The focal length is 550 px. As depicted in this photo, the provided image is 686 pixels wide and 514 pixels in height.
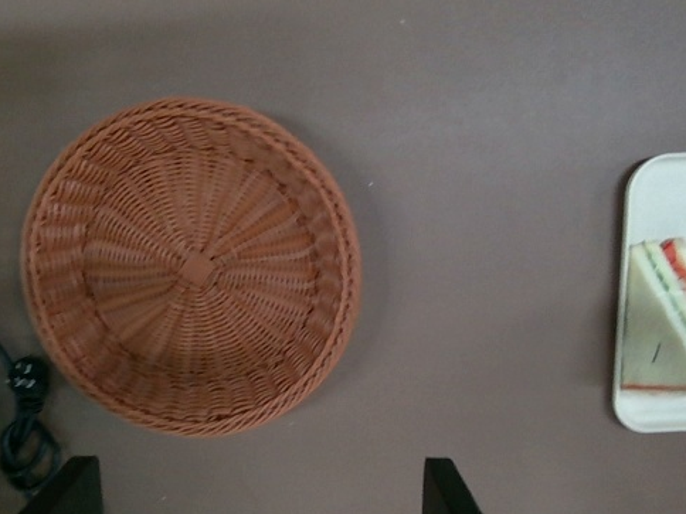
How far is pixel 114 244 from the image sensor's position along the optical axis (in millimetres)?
498

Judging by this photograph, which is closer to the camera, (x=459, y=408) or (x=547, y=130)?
(x=547, y=130)

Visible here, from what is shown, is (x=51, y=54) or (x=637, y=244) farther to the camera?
(x=637, y=244)

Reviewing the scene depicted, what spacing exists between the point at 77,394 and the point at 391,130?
15.72 inches

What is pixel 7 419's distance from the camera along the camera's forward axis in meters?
0.529

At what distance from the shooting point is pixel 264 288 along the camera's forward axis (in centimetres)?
50.5

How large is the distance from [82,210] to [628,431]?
1.855 feet

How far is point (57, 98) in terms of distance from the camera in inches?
19.21

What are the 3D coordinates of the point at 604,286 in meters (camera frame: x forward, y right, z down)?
(0.532, 0.246, 0.029)

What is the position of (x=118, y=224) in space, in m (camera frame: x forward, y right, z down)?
(0.495, -0.207, -0.030)

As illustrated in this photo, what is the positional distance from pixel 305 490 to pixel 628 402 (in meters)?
0.331

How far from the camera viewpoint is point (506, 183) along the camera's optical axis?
51.4cm

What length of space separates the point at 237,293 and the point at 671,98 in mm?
423

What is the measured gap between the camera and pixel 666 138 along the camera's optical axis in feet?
1.686

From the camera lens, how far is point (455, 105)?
1.650 feet

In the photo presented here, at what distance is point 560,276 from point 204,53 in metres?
0.384

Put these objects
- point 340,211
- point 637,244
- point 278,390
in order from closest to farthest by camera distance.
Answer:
point 340,211 → point 278,390 → point 637,244

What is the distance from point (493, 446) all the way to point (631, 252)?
0.227 m

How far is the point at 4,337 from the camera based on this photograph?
0.517 metres

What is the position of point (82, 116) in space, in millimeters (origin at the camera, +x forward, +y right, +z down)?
(491, -236, -127)

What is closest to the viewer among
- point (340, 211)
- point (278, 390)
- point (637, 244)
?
point (340, 211)

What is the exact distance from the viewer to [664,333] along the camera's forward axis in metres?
0.531
